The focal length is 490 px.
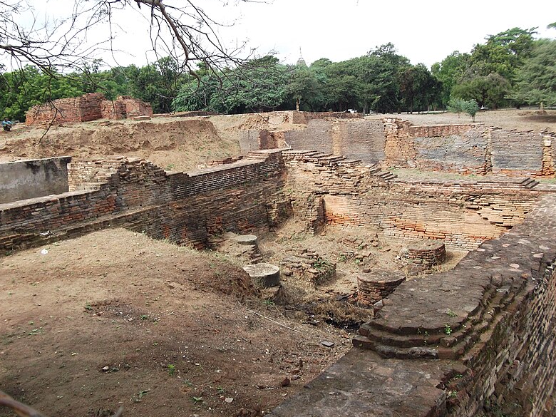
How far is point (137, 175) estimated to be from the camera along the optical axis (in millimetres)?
8055

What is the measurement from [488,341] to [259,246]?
21.1 ft

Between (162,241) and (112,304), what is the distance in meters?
2.49

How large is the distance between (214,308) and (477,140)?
12.2m

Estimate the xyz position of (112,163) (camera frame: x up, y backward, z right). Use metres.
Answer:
(0.72, -7.85, -2.65)

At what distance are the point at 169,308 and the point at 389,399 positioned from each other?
2.75 metres

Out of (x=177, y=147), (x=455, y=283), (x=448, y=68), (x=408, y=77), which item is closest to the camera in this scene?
(x=455, y=283)

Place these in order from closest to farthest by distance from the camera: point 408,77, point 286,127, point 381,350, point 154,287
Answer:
point 381,350 → point 154,287 → point 286,127 → point 408,77

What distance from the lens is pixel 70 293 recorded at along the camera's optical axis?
5.02m

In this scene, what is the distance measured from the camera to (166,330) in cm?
435

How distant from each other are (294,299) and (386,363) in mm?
3999

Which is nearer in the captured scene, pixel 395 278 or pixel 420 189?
pixel 395 278

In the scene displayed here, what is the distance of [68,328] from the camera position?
13.8 ft

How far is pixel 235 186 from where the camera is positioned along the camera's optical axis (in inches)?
393

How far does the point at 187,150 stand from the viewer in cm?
1661

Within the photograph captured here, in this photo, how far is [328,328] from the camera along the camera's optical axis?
5944mm

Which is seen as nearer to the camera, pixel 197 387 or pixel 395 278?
pixel 197 387

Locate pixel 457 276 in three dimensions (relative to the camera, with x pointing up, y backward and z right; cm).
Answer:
(-63, -452, 166)

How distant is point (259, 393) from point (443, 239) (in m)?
7.11

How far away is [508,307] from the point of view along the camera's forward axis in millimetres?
3969

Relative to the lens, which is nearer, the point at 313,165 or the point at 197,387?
the point at 197,387

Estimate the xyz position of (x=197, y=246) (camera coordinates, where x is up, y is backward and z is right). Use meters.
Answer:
(-0.70, -8.97, -1.48)

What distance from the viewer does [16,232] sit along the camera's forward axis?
20.8ft
